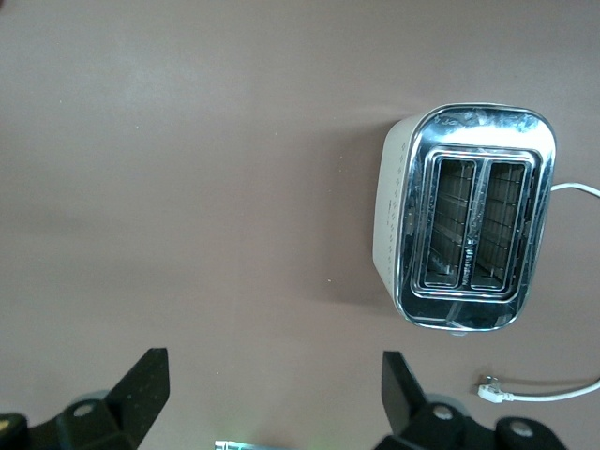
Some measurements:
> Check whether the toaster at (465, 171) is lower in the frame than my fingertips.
no
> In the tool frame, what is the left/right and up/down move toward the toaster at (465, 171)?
right by 7.6 in, up by 3.7 in
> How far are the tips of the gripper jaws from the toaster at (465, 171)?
12.8 in
